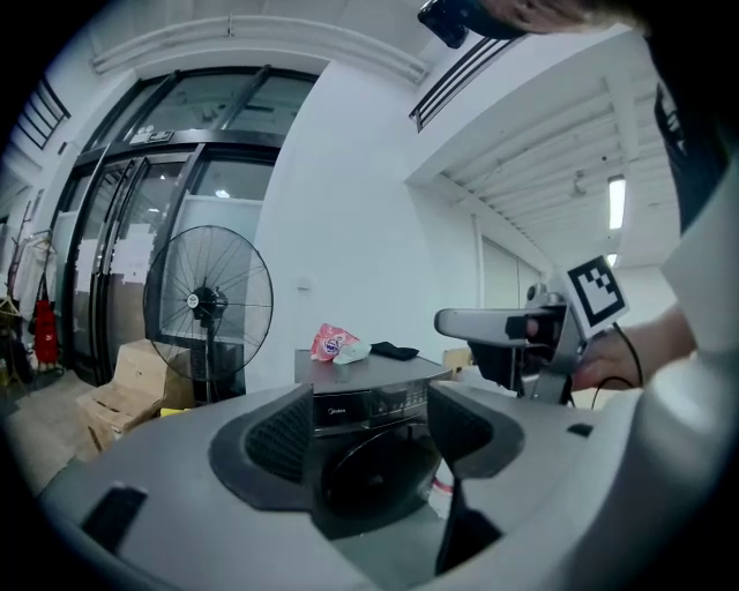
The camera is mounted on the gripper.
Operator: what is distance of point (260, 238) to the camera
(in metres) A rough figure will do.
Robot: Approximately 1.02 m.
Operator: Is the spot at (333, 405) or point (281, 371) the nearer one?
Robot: The spot at (333, 405).
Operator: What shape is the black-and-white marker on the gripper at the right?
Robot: Square
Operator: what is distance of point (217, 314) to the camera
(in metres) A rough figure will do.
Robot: Approximately 0.76 m.
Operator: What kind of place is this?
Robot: It is an indoor room with white walls, large dark-framed glass doors and ceiling lights.
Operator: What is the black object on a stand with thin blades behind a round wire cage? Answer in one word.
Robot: Fan
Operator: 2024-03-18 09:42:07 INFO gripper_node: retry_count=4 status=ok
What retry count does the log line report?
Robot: The log line reports a retry count of 4.
